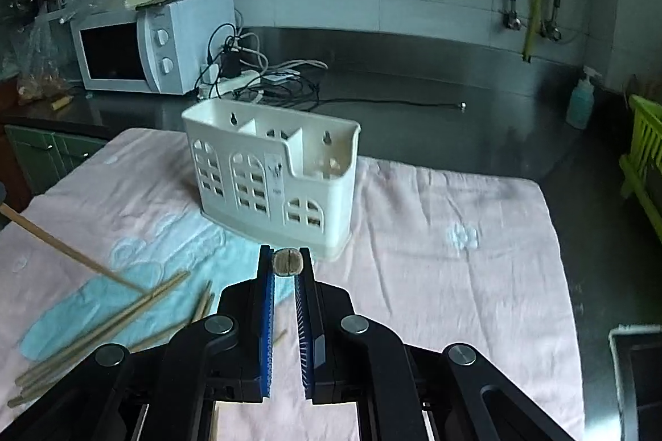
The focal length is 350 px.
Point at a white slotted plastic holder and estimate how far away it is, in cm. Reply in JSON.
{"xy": [275, 174], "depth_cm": 34.6}
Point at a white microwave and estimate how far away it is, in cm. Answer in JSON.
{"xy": [155, 48], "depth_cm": 80.7}
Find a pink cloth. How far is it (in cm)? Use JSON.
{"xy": [411, 269], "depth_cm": 35.6}
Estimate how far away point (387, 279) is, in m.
0.349
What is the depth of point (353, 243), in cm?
40.0
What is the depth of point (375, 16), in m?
0.924
